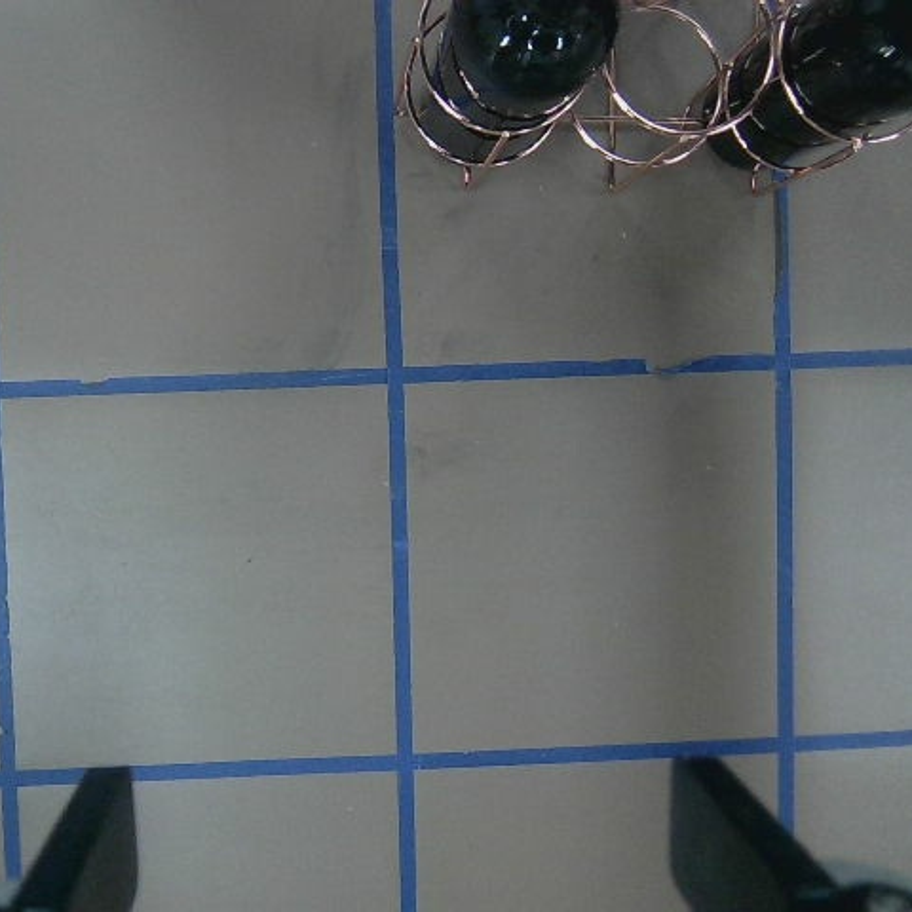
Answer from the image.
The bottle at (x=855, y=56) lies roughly 38.1 cm from the fingertips.
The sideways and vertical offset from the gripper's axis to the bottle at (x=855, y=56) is 21.4 cm to the right and 21.0 cm up.
